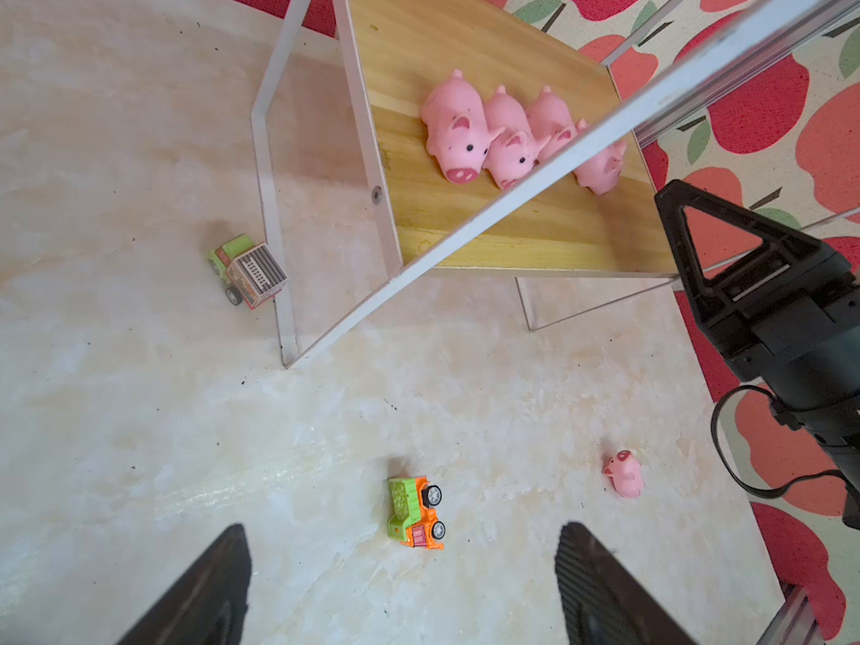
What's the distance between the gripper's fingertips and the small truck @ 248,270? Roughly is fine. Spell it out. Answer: Nine inches
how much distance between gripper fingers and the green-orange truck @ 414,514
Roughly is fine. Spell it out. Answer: Nine inches
